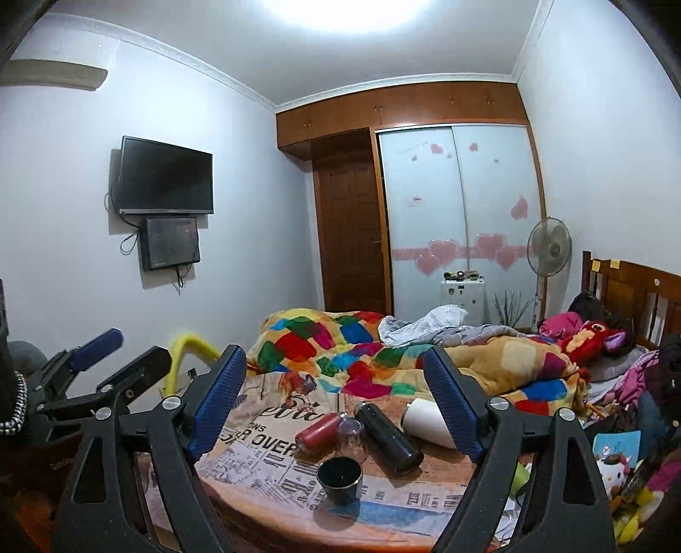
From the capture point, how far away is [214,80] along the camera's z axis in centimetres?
151.9

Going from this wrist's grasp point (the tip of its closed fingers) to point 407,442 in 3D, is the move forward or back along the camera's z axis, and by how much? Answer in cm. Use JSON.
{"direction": "forward", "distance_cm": 28.2}

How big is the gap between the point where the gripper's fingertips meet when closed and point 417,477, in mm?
439

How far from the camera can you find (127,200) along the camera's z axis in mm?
1004

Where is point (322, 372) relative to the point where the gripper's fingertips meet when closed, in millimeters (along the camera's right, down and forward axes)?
(-40, 326, 879)

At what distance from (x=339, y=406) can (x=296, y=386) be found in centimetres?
16.4

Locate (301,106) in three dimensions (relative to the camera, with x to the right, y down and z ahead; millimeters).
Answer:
(-318, -1849, 2330)

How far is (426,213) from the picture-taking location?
2.164 m

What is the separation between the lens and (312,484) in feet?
1.285

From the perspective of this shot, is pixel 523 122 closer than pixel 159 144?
No

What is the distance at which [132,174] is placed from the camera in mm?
1007

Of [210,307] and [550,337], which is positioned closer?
[550,337]

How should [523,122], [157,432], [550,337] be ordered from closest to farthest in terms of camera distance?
[157,432], [550,337], [523,122]

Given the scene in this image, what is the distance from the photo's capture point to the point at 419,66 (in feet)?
5.471

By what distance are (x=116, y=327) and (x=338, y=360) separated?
1143 mm

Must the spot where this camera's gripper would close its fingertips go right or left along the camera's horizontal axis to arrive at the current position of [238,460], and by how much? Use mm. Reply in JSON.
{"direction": "left", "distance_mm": 208}

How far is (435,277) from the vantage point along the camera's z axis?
223.0cm

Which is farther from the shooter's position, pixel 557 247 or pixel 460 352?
pixel 557 247

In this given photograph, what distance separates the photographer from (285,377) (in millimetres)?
884

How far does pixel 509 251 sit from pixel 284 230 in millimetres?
2196

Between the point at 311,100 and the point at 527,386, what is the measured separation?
2871 mm

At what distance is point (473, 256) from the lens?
205.9 centimetres

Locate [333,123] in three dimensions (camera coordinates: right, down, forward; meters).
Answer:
(0.018, -1.554, 2.255)

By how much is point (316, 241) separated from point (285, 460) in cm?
291.9

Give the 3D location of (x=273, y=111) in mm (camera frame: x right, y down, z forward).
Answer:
(-639, -1856, 2388)

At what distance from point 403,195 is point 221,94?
1832 millimetres

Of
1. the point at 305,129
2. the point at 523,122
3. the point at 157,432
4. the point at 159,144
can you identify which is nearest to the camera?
the point at 157,432
